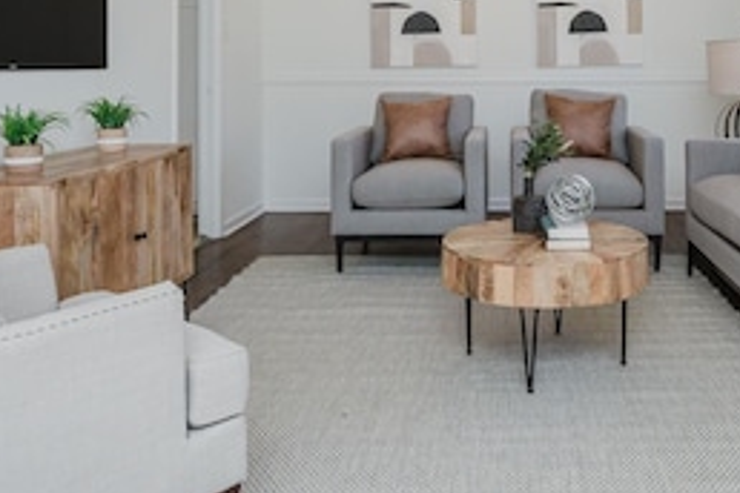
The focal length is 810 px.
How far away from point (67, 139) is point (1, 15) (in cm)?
70

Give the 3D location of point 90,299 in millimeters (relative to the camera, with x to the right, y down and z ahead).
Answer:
(-536, 89, 1764)

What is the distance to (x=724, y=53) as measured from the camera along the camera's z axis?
14.1 ft

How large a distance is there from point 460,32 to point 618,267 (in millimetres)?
3401

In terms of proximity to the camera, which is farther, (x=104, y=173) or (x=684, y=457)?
(x=104, y=173)

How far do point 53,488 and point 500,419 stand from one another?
50.4 inches

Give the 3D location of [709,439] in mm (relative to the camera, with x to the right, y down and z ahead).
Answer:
(966, 541, 2269)

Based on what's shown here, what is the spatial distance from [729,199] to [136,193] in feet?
7.72

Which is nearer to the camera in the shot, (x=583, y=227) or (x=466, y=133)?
(x=583, y=227)

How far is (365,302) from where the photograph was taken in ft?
12.2

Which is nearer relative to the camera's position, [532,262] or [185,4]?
[532,262]

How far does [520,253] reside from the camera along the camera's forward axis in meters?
2.65

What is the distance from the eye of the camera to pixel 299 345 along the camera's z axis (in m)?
3.22

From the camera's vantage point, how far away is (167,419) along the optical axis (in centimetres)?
173

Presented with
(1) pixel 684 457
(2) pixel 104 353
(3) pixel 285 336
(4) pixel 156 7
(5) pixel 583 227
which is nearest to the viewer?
(2) pixel 104 353

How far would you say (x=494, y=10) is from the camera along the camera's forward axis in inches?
213

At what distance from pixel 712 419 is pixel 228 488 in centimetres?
140

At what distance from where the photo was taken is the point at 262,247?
489 centimetres

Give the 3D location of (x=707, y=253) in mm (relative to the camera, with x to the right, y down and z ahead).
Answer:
(1580, 37, 3632)

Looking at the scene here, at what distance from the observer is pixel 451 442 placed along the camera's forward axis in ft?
7.78

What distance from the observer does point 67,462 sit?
1636mm

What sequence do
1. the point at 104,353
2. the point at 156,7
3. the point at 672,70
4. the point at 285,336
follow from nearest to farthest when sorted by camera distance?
the point at 104,353
the point at 285,336
the point at 156,7
the point at 672,70

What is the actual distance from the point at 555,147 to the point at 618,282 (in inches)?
27.2
